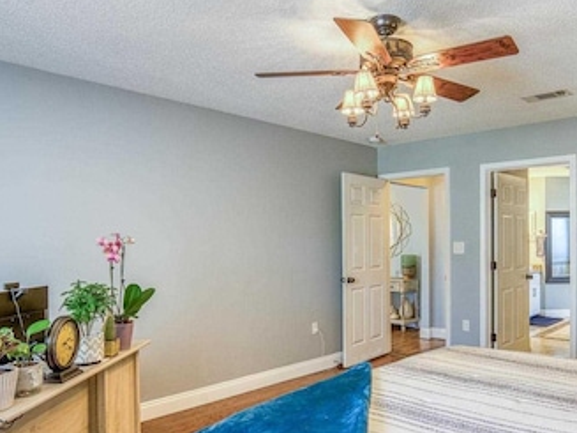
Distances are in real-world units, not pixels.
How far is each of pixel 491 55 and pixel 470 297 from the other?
3351mm

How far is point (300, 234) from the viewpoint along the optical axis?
4.99 m

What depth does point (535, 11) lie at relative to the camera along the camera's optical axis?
2275mm

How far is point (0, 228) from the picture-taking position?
3.36 metres

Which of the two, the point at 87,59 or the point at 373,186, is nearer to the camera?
the point at 87,59

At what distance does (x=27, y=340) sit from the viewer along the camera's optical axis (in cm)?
228

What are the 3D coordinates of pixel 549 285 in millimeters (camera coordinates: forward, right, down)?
(7679, 4376, 1154)

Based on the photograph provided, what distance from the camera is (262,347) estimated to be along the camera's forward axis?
15.1ft

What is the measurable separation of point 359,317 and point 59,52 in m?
3.54

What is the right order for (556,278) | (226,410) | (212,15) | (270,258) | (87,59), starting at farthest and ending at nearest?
(556,278)
(270,258)
(226,410)
(87,59)
(212,15)

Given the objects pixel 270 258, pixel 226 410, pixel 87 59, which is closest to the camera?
pixel 87 59

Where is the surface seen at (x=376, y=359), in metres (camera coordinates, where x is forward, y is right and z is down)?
(5.36, 1.00, 1.60)

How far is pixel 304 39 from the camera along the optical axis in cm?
273

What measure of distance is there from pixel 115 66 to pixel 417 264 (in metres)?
4.87

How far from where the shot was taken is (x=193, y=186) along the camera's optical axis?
4.24 m

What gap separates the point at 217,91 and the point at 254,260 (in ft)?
5.12

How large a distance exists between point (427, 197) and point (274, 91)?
386 centimetres

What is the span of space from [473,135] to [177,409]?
3.74 m

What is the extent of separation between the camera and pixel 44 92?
357 centimetres

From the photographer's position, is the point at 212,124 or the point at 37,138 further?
the point at 212,124

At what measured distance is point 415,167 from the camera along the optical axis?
5.42m

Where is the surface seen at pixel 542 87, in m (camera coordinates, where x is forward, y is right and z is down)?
(3.37, 1.84, -0.93)

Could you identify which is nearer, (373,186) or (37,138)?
(37,138)
